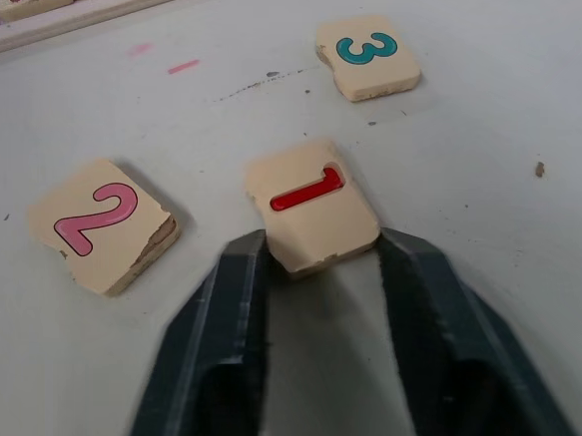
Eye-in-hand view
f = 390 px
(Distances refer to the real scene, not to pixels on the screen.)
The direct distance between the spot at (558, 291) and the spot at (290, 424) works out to 0.073 m.
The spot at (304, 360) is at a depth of 0.089 m.
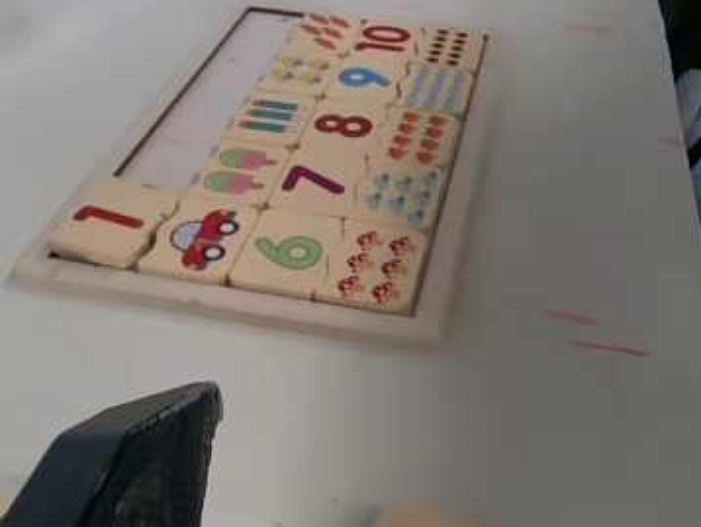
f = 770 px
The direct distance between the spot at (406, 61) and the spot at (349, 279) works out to 0.138 m.
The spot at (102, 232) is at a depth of 0.249 m.
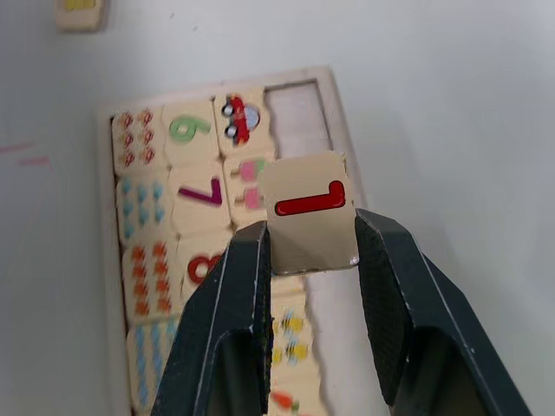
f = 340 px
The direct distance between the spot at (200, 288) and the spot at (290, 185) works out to 0.044 m.
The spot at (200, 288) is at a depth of 0.069 m.
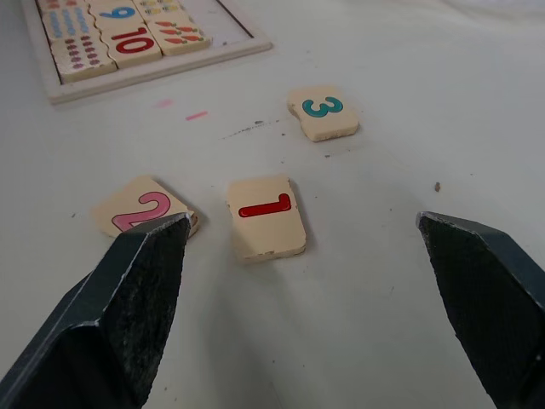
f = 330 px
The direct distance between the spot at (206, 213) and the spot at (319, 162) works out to 0.057 m.
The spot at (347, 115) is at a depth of 0.167 m.
